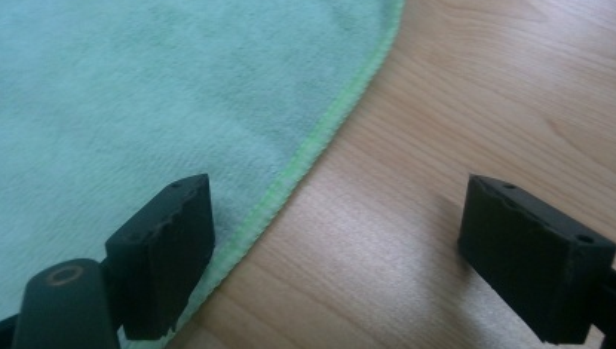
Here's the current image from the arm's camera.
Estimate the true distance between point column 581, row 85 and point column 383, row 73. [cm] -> 7.6 cm.
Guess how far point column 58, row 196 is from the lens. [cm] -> 10.8 cm.
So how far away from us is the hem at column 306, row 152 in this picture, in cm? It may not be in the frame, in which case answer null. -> 11.4 cm.
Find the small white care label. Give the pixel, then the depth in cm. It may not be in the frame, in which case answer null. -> null
